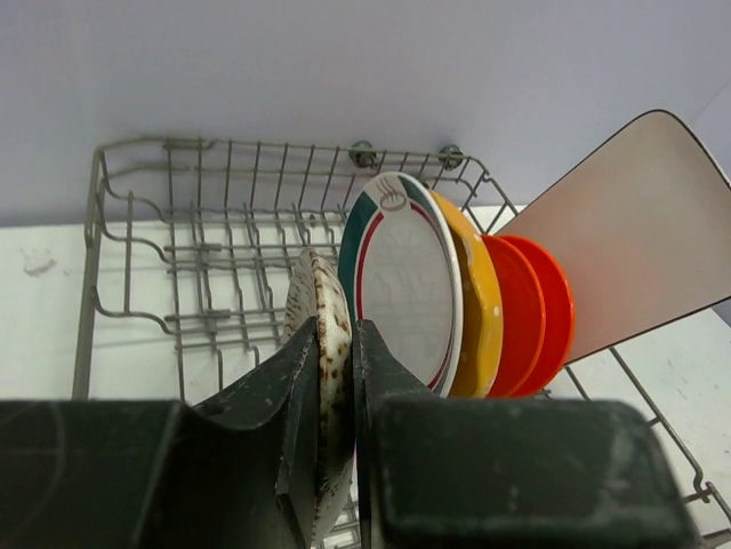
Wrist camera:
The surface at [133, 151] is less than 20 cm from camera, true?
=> No.
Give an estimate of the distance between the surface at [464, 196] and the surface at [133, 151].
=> Close to 41.5 cm.
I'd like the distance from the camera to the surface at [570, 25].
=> I'd say 48.7 cm.
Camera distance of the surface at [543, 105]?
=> The depth is 56.5 cm.
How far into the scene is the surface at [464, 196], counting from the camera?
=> Around 62.5 cm.
